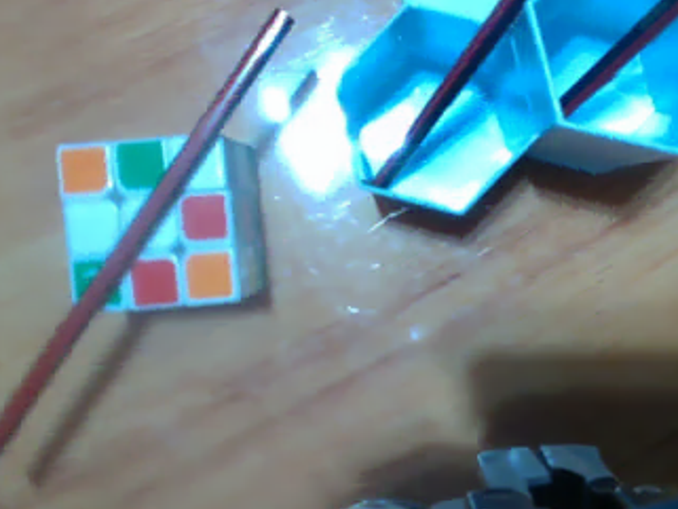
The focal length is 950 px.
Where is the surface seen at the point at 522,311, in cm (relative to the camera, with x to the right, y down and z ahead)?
(6.8, 2.1, 35.3)

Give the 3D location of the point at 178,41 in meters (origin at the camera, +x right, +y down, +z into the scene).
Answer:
(-0.060, -0.080, 0.360)

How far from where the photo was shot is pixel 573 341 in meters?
0.352

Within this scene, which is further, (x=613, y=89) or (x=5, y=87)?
(x=5, y=87)

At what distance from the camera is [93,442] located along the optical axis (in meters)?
0.372

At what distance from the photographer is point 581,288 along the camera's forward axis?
1.151 feet

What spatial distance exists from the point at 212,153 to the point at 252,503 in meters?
0.140

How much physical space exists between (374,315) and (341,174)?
55 millimetres

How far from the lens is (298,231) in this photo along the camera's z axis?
36.0cm

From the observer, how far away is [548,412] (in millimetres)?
354

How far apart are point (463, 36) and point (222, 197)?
0.091 metres

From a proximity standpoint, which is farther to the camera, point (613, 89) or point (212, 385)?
point (212, 385)

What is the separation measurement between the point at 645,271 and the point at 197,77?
0.594 ft

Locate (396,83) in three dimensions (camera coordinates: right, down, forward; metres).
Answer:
(0.021, -0.062, 0.344)

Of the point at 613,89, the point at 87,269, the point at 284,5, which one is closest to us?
the point at 87,269

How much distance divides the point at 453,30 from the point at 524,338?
127 millimetres

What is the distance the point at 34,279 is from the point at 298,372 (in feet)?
0.351

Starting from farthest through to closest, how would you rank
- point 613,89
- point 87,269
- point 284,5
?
point 284,5, point 613,89, point 87,269

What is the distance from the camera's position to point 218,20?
14.11 inches

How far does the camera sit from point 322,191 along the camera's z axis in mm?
358

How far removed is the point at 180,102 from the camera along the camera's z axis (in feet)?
1.186

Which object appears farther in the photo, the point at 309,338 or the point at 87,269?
the point at 309,338

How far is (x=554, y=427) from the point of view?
0.355 metres
